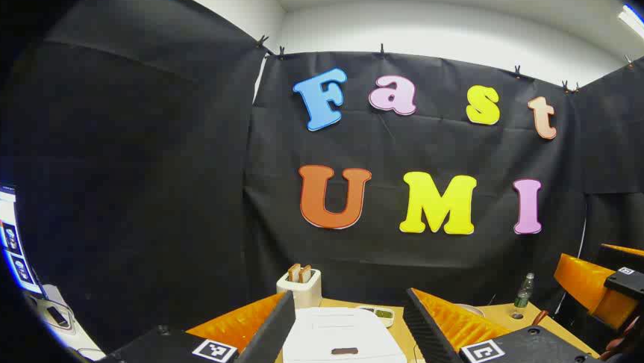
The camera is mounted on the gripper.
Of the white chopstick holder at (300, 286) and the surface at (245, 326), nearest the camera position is the surface at (245, 326).
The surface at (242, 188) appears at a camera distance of 1.016 m.
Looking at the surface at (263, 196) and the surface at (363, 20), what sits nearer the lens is the surface at (263, 196).
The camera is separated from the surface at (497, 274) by 0.753 m.
